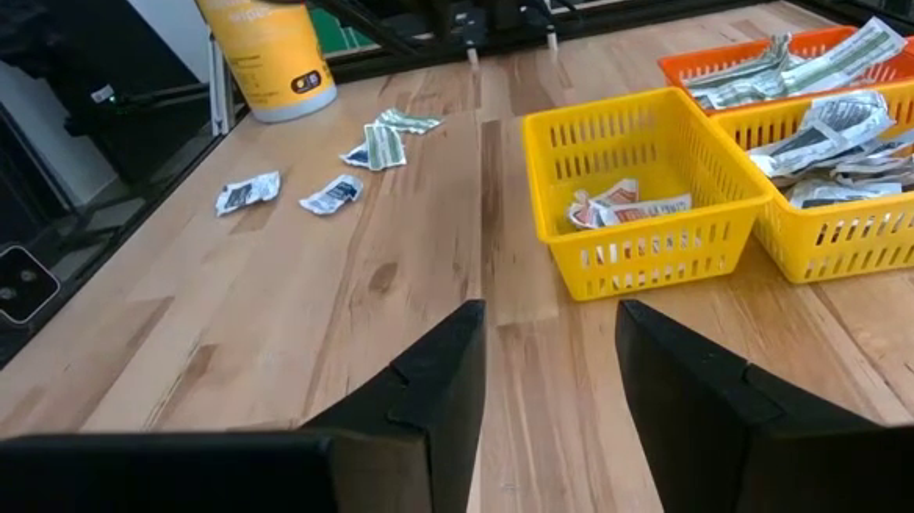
the white packet near (252, 191) observed depth (centimetres) = 46.3
side shift to align with the white packet near (252, 191) (centimetres) = 24.3 left
gap fingertips the yellow basket near (642, 136) (centimetres) = 28.8
side shift to align with the orange basket near (705, 61) (centimetres) = 14.7 right
EE-frame vertical error the orange basket near (705, 61) (centimetres) = 4.1 up
the orange basket near (705, 61) forward offset from fingertips along the approach axis (centimetres) = 33.5
